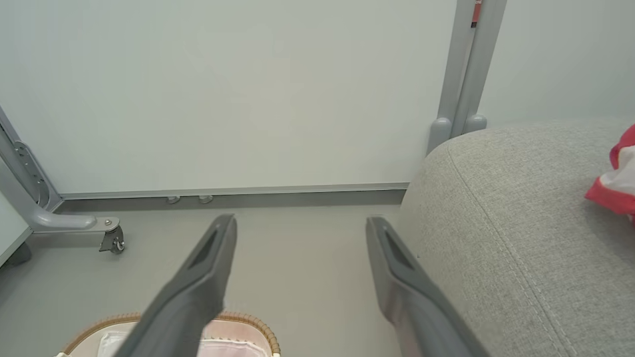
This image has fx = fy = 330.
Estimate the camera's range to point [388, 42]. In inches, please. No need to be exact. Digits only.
24
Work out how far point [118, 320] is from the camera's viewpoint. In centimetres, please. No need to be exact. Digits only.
42
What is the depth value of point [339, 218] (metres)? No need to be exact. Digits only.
0.79
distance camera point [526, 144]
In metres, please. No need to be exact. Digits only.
0.37
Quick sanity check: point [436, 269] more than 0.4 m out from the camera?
No.
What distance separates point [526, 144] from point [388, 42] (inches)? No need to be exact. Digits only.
13
